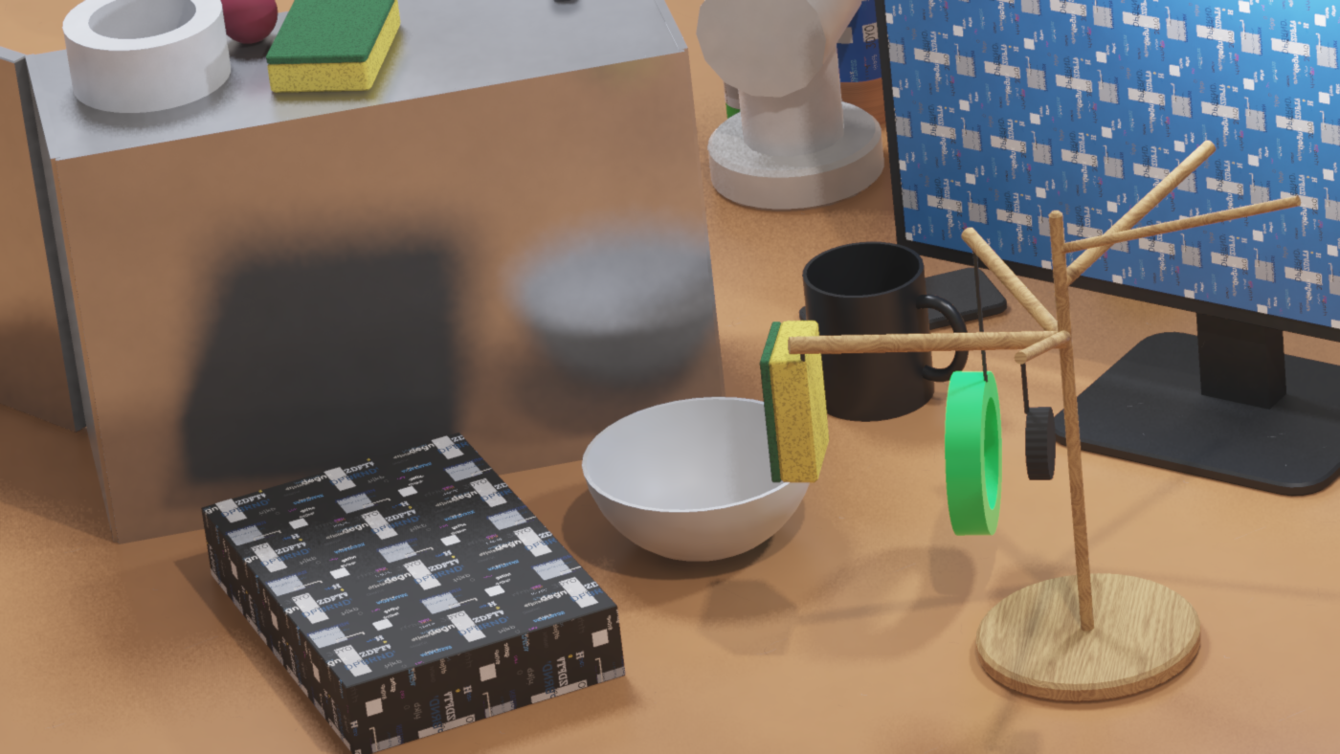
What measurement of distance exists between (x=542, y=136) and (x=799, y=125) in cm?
47.2

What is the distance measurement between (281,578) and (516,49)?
1.364ft

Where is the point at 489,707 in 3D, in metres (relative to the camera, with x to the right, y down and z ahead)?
(-0.120, 0.219, 3.965)

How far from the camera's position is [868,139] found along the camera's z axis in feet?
15.115

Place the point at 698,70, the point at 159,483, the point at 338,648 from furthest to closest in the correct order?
the point at 698,70 → the point at 159,483 → the point at 338,648

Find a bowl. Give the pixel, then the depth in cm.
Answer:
[690,478], 419.6 cm

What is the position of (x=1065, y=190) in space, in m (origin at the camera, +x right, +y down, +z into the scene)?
(0.279, -0.131, 4.217)

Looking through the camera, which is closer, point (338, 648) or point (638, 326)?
point (338, 648)

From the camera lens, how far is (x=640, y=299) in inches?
166.23

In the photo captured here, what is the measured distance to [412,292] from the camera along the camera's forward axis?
13.729 feet

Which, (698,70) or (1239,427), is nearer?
(1239,427)

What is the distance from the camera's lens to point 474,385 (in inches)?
166.41

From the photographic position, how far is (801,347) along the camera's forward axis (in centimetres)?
383.5

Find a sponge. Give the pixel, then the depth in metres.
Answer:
[793, 405], 3.858 metres

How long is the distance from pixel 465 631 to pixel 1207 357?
0.606 meters

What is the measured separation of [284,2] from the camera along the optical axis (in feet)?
16.510

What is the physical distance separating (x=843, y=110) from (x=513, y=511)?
677 mm

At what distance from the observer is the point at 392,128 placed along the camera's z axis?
4126 millimetres

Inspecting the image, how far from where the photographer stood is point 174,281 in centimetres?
414.5
